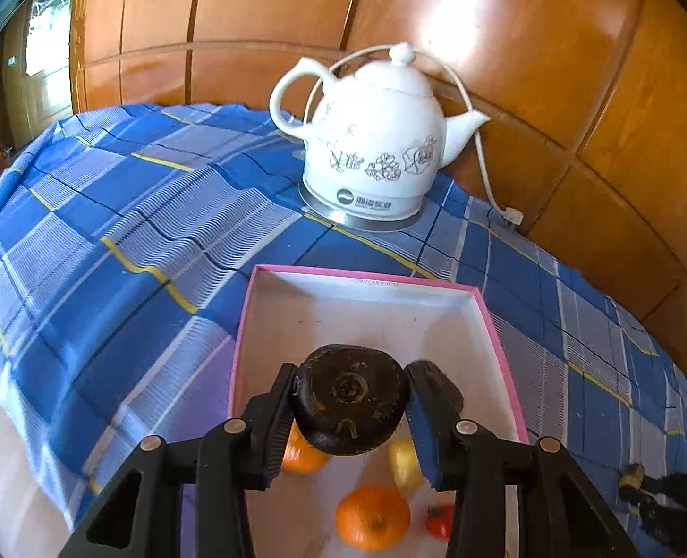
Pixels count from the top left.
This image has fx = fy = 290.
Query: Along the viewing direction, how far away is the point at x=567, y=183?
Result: roughly 34 cm
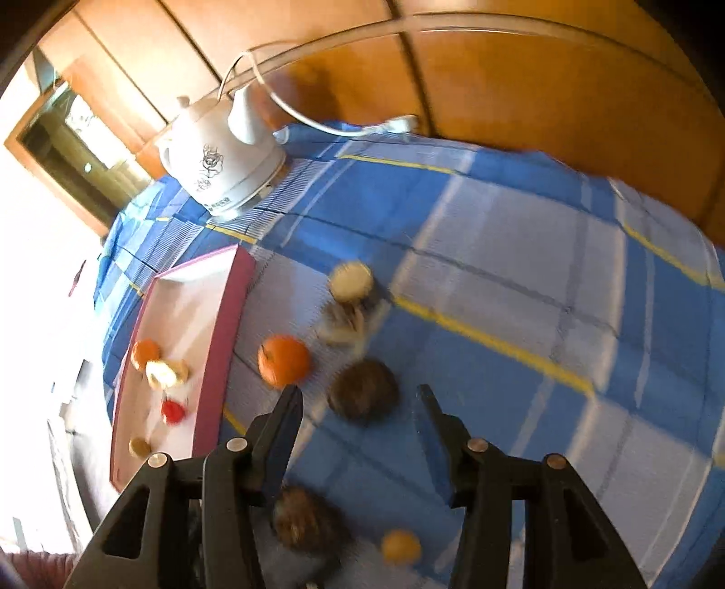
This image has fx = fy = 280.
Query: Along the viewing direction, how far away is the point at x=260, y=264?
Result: roughly 28 cm
